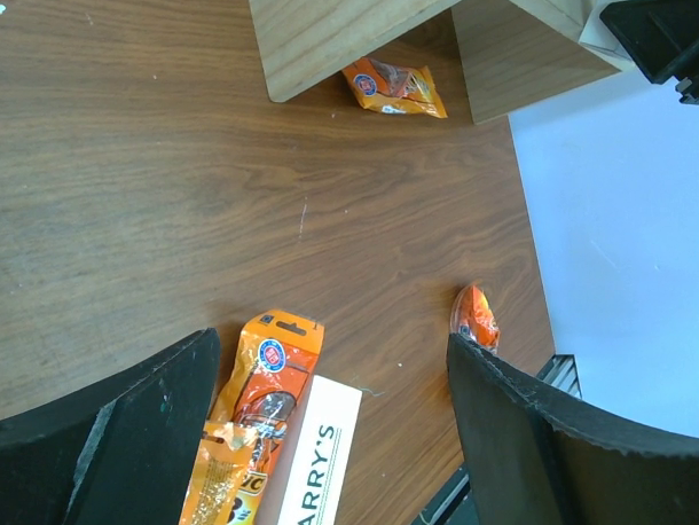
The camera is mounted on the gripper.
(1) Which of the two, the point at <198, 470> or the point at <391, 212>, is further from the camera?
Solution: The point at <391, 212>
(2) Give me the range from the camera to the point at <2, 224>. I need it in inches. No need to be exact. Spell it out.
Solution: Ten inches
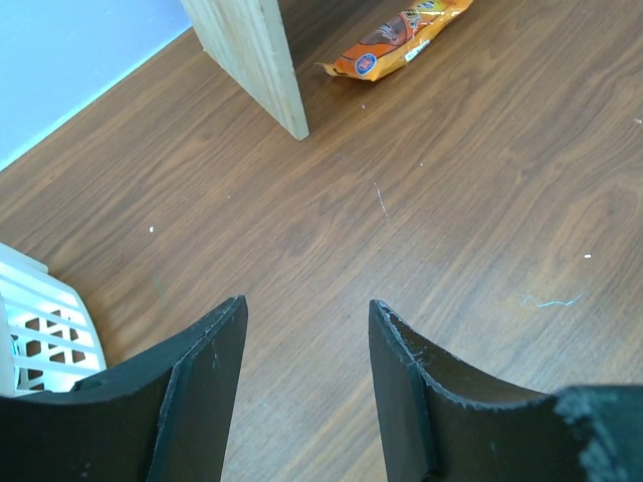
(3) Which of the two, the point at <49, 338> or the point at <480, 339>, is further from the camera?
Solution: The point at <480, 339>
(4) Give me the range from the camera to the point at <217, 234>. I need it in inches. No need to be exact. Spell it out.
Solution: Sixteen inches
